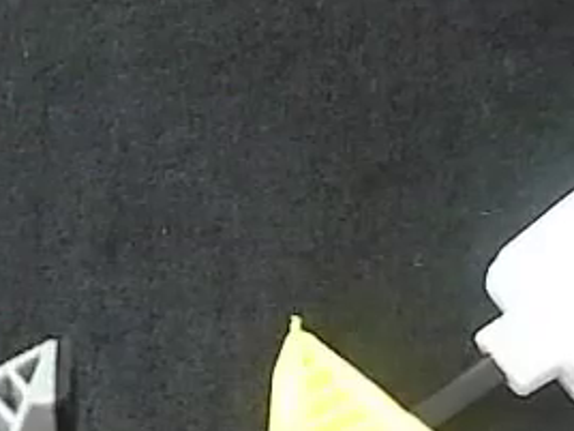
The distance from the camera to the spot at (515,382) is 145 mm.
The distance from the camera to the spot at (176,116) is 166 mm.
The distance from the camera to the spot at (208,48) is 169 mm.
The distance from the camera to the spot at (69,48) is 171 mm.
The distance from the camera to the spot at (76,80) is 169 mm.
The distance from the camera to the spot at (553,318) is 142 mm.
